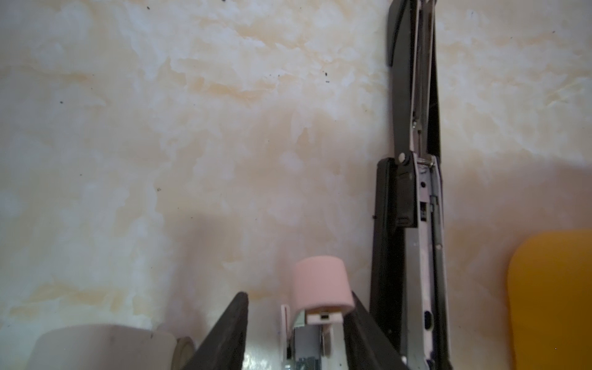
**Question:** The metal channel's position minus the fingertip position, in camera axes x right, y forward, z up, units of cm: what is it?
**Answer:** (0.7, 1.5, -2.9)

